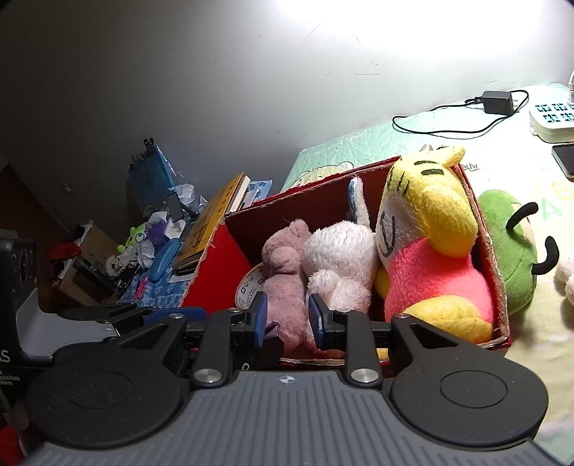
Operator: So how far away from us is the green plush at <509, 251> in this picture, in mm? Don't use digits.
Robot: One hundred seventy-two millimetres.
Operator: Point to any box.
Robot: <215, 272>
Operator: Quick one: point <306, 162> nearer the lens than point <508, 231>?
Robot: Nope.
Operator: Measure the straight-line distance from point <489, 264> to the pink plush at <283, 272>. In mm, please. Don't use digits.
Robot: One hundred sixty millimetres.
